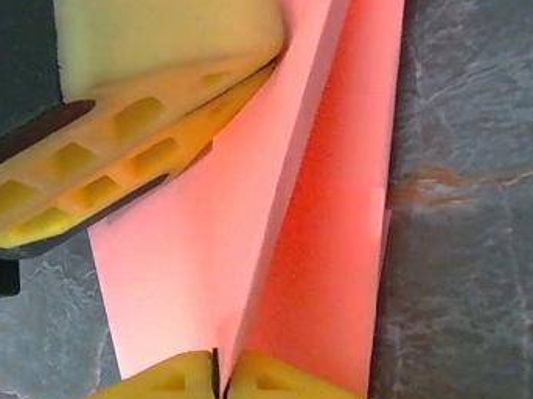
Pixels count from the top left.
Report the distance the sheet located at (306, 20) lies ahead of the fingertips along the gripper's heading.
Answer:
3.1 centimeters forward.
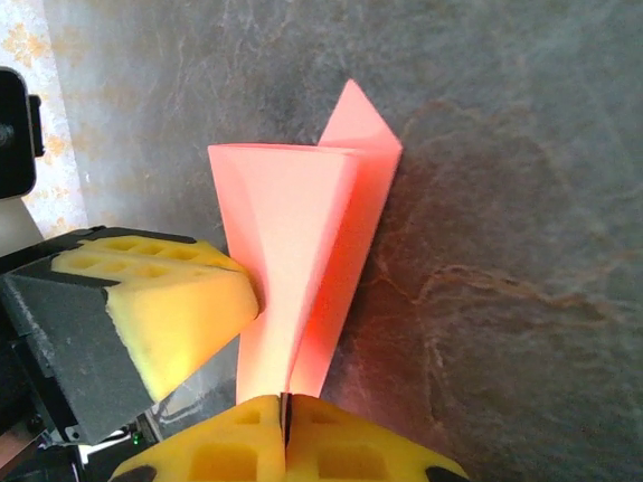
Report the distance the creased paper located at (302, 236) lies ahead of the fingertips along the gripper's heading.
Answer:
2.1 centimeters forward.
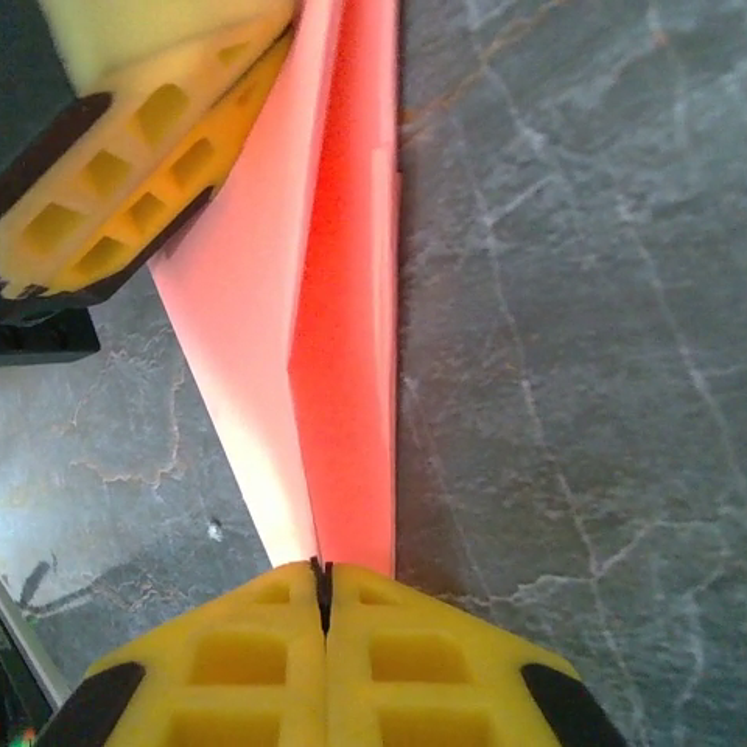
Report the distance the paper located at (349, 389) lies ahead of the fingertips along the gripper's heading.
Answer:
1.8 centimeters forward.
